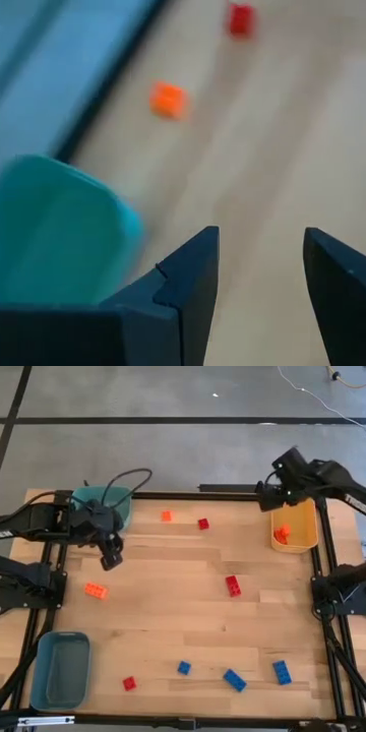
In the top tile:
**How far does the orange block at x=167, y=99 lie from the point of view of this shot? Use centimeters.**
39.3

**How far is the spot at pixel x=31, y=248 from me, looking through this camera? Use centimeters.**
40.1

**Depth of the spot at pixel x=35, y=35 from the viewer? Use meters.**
1.844

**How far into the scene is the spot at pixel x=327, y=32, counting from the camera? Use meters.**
0.376

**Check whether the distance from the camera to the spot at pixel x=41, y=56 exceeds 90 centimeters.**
Yes

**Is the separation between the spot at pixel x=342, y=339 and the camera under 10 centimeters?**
Yes

